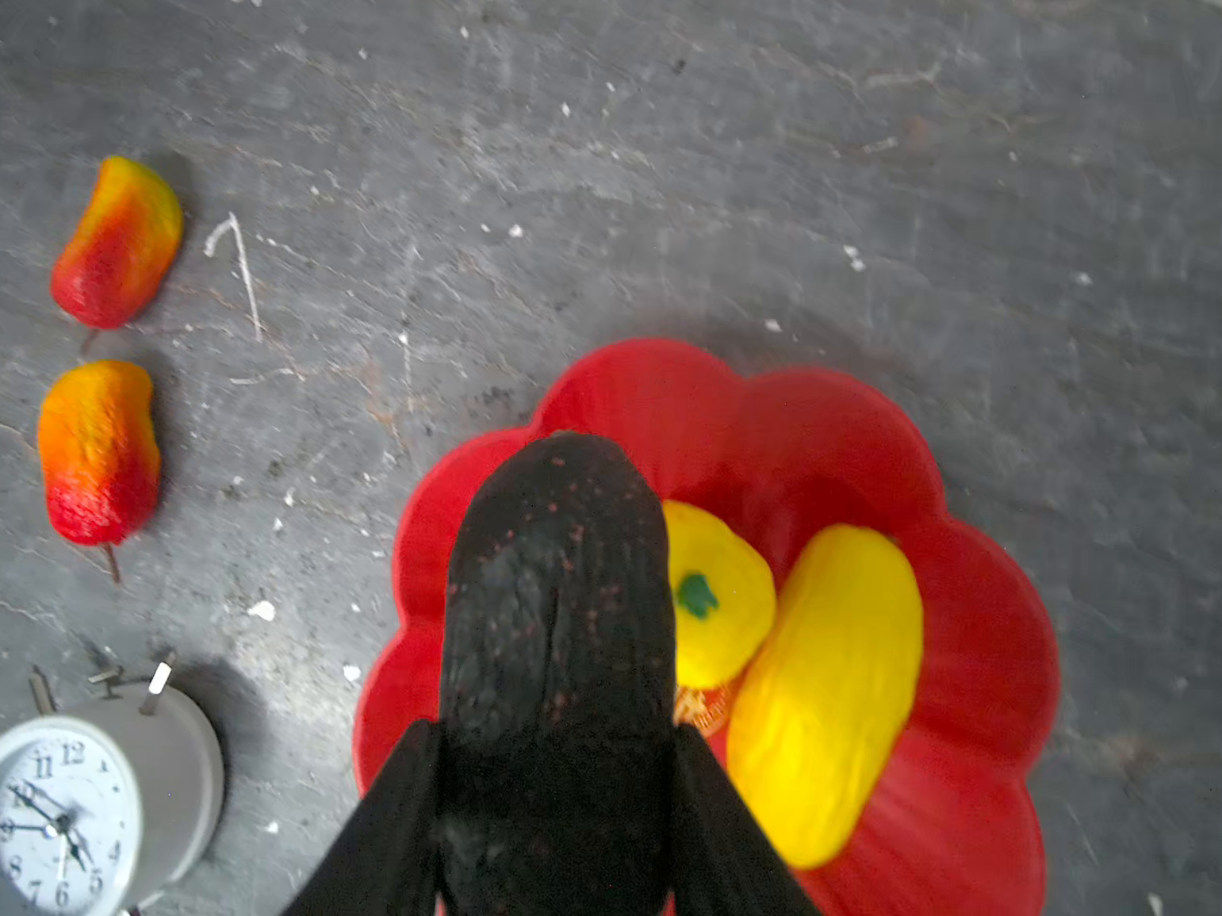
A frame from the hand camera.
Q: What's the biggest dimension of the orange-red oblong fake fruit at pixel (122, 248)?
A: 7.7 cm or so.
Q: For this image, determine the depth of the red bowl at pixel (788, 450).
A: The red bowl at pixel (788, 450) sits about 22.5 cm away.
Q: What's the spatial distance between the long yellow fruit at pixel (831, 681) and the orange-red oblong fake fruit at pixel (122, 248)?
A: Approximately 35.5 cm.
